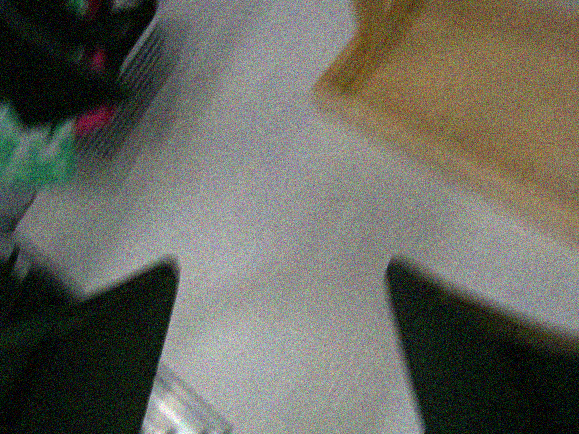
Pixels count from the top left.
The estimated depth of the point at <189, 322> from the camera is 504 millimeters.
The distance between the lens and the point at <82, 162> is 708 millimeters.
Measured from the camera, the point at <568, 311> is 355 millimeters away.
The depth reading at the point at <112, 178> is 663 millimeters.
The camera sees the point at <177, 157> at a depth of 619 millimeters.
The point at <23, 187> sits 744 millimeters from the camera.
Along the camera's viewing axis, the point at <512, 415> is 67 millimeters out.
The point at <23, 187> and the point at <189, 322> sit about 530 millimeters from each other.
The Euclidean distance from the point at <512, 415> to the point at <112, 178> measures 714 millimeters.
